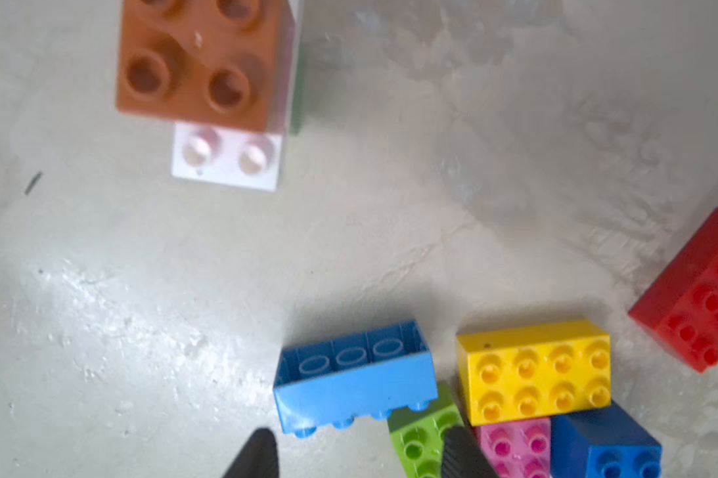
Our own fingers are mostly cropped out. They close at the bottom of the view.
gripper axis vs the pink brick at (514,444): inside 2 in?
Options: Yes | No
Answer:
No
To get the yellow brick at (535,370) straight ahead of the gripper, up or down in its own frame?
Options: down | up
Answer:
down
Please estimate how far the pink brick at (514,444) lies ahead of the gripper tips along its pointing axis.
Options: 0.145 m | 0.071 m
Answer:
0.071 m
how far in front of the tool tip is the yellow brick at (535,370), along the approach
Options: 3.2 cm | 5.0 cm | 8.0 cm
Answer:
8.0 cm
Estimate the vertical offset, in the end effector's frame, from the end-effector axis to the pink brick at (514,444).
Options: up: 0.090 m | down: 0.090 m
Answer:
down: 0.090 m
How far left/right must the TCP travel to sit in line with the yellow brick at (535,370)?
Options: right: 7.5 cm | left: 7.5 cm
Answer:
right: 7.5 cm
